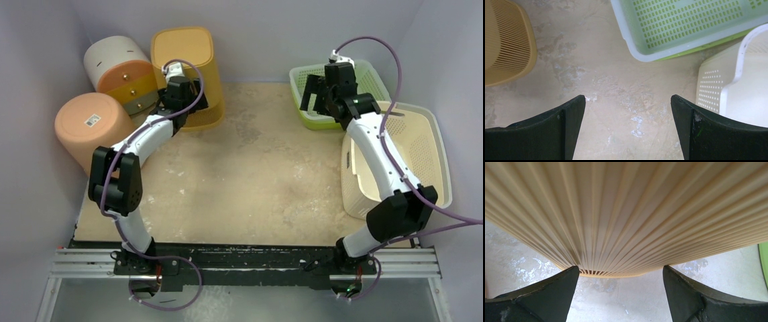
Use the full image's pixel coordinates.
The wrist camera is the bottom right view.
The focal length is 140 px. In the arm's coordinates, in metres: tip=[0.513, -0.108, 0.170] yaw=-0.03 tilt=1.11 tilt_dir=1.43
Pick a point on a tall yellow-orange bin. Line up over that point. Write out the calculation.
Tall yellow-orange bin: pixel (625, 212)
Where the gripper would land: (607, 274)
Error right in the image ≈ -0.017 m (as if seen from straight overhead; perspective puts the point's pixel right of the landing spot)
Error up in the image ≈ 0.012 m
Image right, in the arm's axes = (cos(yaw), sin(yaw)) = (cos(-0.03), sin(-0.03)) = (1.000, -0.030)
Image up, in the arm's axes = (-sin(yaw), cos(yaw)) = (0.030, 1.000)
Move = error right × image right + error up × image up = -0.017 × (1.000, -0.030) + 0.012 × (0.030, 1.000) = (-0.017, 0.013) m
Goal = tip + move = (0.513, -0.108) + (-0.017, 0.013) = (0.496, -0.095) m
Distance to move = √((-0.017)² + 0.013²) = 0.021 m
Lined up to begin with (within 0.02 m)? 0.021 ≥ 0.02, so no
